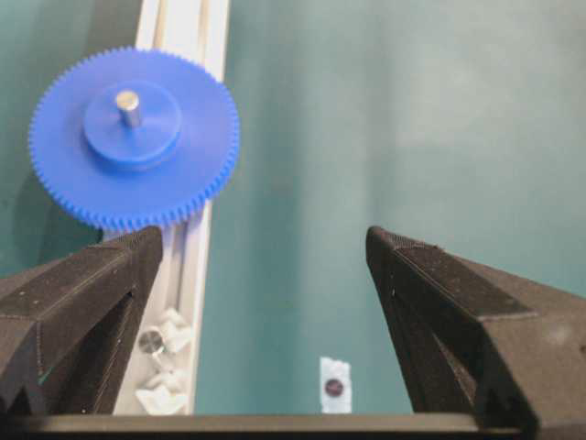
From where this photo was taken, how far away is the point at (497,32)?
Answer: 46.8cm
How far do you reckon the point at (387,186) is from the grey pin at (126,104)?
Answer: 18.7cm
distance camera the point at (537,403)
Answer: 8.5cm
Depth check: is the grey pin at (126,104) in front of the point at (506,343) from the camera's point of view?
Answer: no
